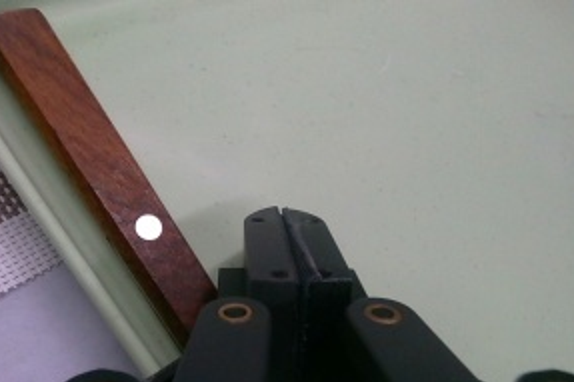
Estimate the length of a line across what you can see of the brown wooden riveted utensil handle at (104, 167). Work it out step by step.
Physical size ≈ 1.4 cm
Edge pixels: (76, 186), (129, 151)
Apparent size = √((129 - 76)² + (186 - 151)²) = 64 px
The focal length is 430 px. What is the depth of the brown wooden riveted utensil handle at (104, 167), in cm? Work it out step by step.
Depth = focal length · physical size / apparent size = 430 · 1.4 / 64 = 9.4 cm
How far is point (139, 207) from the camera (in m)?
0.094
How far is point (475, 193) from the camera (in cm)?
15.6
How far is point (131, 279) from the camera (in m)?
0.096
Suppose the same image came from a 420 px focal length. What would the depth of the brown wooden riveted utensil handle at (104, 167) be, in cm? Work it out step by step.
Depth = focal length · physical size / apparent size = 420 · 1.4 / 64 = 9.2 cm
